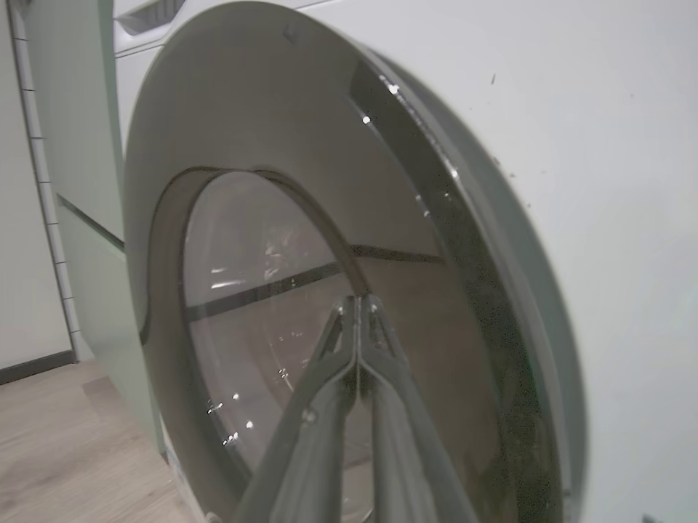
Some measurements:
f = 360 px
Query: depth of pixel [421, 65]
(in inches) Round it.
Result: Roughly 6 in from the viewpoint.
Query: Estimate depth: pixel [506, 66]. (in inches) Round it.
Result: I'd say 5 in.
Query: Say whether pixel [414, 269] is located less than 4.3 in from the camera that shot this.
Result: No
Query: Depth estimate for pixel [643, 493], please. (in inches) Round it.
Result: The camera is 5 in from pixel [643, 493].
